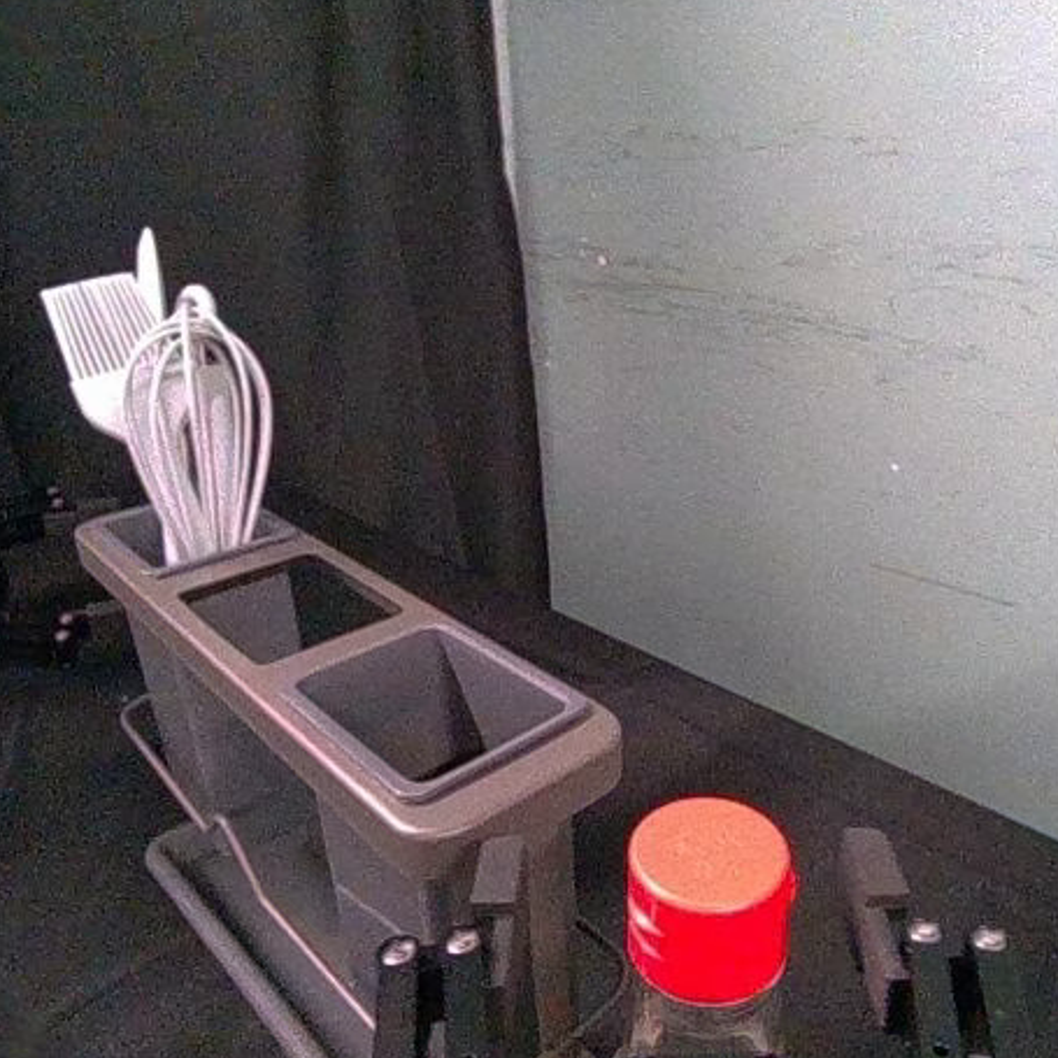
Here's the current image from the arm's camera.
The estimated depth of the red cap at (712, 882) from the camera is 0.16 metres.
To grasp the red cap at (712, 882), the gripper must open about 0.03 metres.
